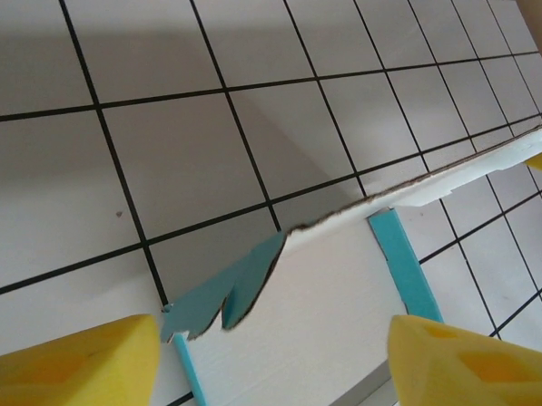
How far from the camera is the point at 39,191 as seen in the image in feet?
0.70

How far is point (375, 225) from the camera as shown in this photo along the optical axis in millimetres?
322

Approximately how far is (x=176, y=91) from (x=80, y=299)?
16.1 cm

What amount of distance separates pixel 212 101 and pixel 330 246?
0.15m

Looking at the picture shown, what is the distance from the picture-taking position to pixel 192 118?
274 millimetres

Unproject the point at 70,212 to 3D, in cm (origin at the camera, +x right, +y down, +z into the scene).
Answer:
(-12.4, 0.6, 21.9)

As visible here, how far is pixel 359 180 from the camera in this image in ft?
1.10

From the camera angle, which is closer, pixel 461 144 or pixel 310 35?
pixel 310 35

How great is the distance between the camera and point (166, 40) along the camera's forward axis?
0.28 meters

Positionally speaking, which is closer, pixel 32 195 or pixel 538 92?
pixel 32 195

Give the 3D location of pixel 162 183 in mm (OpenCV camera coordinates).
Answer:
(-76, -14, 250)

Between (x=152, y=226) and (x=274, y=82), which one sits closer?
(x=152, y=226)

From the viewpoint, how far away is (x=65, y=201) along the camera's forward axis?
219 millimetres

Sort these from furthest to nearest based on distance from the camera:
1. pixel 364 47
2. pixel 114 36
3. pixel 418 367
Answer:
pixel 364 47
pixel 114 36
pixel 418 367

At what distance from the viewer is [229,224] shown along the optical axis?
0.871ft

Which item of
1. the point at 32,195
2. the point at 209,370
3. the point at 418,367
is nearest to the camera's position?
the point at 418,367

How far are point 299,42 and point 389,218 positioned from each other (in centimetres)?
18.9

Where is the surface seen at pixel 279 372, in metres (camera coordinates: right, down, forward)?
(0.006, 0.120, 0.254)

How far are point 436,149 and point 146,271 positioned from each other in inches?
13.10

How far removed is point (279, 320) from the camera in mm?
264

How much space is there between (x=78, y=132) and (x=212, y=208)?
0.336ft

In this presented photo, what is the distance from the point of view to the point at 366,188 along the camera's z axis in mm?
339

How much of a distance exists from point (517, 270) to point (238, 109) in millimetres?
368
